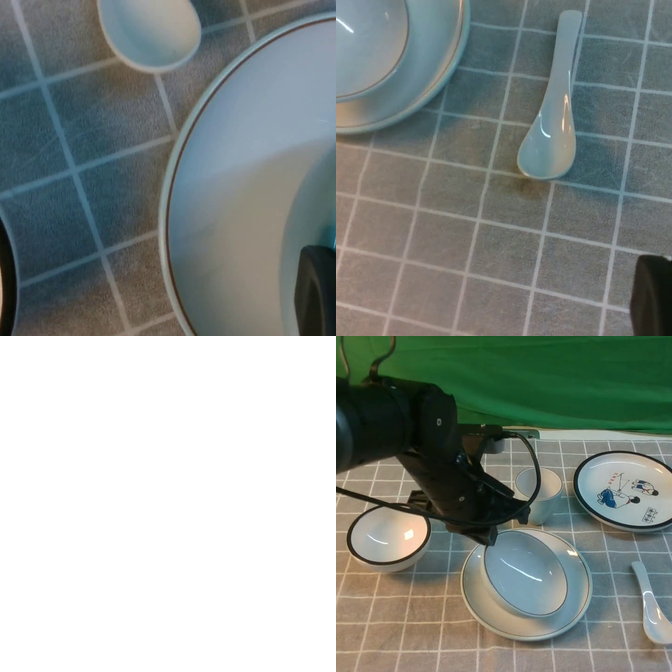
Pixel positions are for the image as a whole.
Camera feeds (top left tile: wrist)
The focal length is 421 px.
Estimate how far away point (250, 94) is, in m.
0.177
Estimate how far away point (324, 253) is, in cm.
11.0
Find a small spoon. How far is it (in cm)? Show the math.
Pixel: (152, 32)
Edge pixels: (105, 37), (201, 37)
Apparent size = 201 - 105 = 96 px
True size: about 3.7 cm
Distance from the camera = focal length * true size / apparent size = 421 * 3.7 / 96 = 16.2 cm
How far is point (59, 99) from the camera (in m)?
0.175
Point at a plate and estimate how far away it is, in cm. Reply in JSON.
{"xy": [254, 140], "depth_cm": 18.2}
